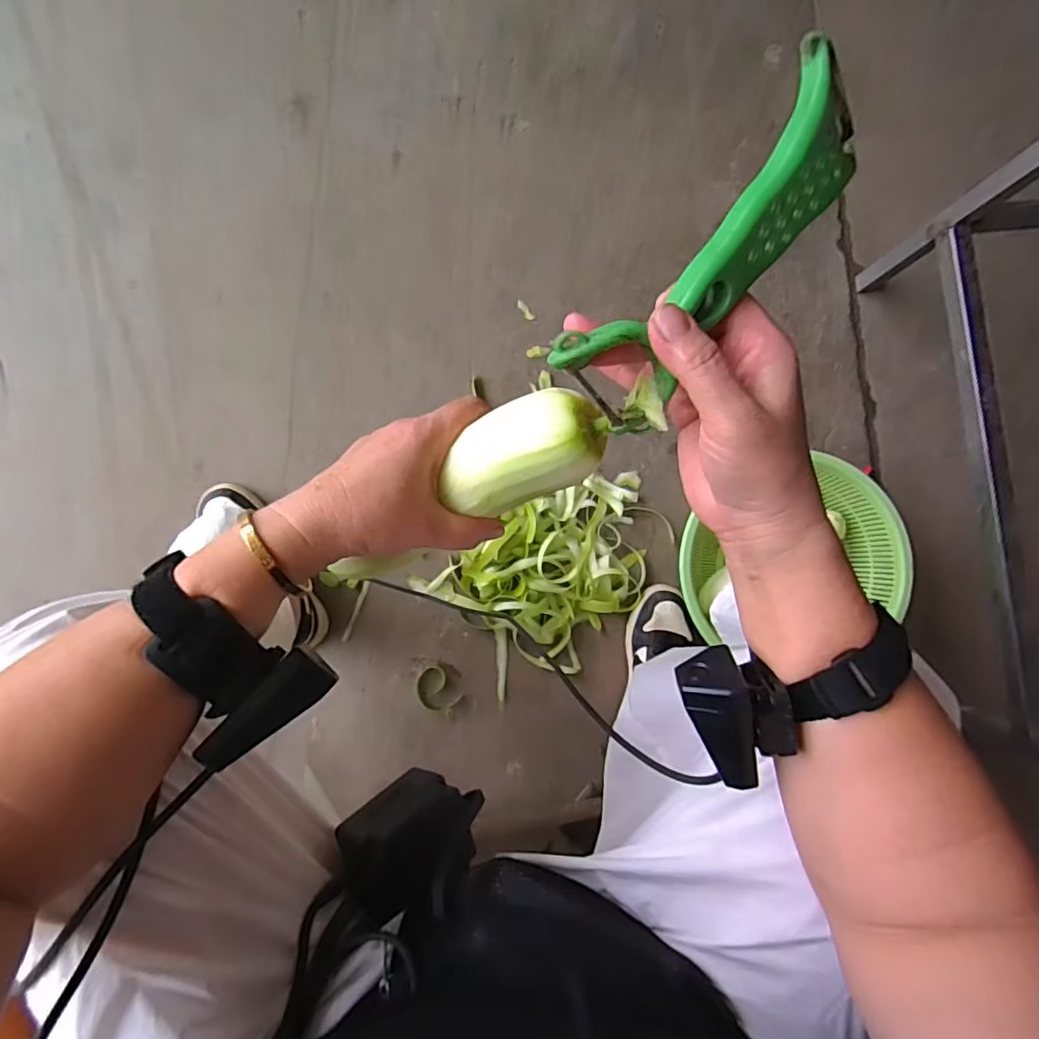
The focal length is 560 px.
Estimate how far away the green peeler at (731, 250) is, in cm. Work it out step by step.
Edges: (830, 40), (557, 369)
Real size ≈ 19.3 cm
Apparent size = √((830 − 557)² + (369 − 40)²) = 428 px
Distance from the camera = focal length × real size ÷ apparent size = 560 × 19.3 ÷ 428 = 25.3 cm
